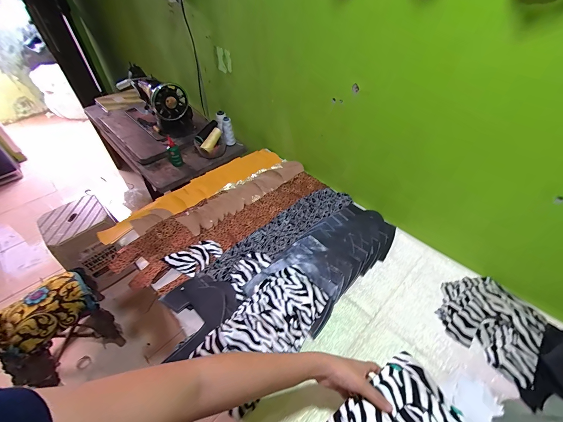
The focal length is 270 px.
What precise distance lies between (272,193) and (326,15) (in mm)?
499

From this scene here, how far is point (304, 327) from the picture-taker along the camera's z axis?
0.584 m

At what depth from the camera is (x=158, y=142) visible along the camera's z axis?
113.0cm

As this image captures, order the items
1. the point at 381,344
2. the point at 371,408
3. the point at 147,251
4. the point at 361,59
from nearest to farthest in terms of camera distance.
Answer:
the point at 371,408, the point at 381,344, the point at 361,59, the point at 147,251

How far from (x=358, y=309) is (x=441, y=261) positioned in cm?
28.0

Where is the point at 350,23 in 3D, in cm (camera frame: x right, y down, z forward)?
(15.6, -42.2, 60.5)

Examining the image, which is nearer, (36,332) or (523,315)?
(523,315)

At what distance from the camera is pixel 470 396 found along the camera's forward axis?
48.2cm

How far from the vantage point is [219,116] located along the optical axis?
1108 millimetres

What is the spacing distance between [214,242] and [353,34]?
62.5cm

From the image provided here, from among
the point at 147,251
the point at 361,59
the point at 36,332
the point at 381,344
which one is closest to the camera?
the point at 381,344

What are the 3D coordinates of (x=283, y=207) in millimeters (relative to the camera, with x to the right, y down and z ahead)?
(7, -11, 863)

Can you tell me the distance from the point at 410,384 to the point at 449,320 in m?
0.235

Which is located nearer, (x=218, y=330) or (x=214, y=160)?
(x=218, y=330)

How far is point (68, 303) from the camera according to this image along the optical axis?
3.570 feet

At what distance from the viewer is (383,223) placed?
31.21 inches

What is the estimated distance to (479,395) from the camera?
47.9cm

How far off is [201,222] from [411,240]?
616 millimetres

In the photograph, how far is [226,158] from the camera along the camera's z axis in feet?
3.559

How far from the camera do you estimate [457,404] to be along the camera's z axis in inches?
18.82

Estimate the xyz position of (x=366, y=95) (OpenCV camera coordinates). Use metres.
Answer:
(0.210, -0.285, 0.663)

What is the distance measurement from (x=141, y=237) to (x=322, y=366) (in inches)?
23.58
